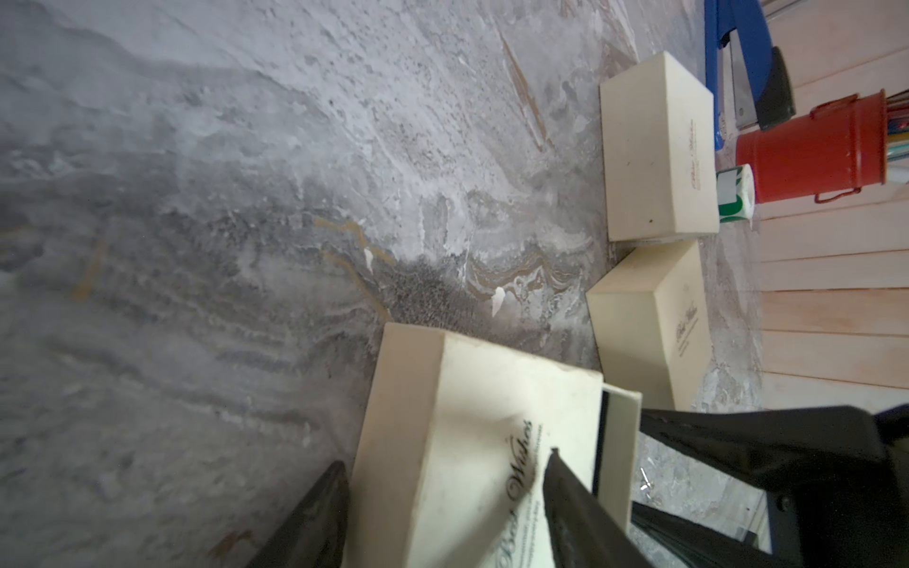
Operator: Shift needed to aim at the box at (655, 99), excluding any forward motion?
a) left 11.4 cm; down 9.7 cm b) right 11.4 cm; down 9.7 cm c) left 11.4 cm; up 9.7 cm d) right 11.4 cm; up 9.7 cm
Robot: d)
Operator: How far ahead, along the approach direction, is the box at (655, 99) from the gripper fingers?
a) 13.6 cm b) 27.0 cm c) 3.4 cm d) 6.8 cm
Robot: a)
